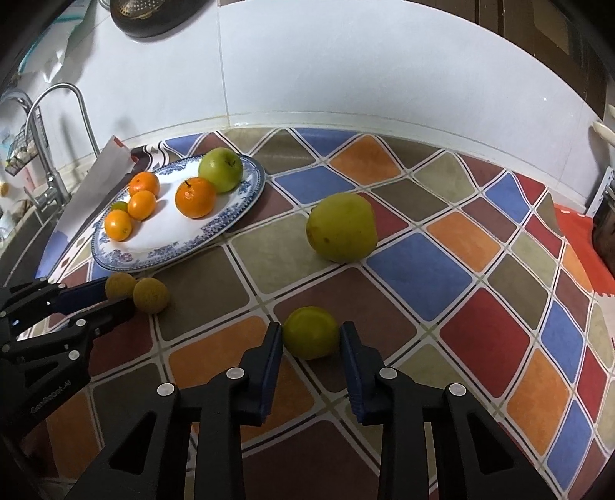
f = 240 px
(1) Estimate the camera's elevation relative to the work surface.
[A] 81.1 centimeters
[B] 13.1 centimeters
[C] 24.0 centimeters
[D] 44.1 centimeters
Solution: B
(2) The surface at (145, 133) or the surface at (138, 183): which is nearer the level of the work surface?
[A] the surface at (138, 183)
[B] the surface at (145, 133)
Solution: A
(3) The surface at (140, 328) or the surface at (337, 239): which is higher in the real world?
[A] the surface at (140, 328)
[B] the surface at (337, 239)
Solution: B
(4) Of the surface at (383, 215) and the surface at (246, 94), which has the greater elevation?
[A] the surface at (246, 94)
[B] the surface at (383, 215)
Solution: A
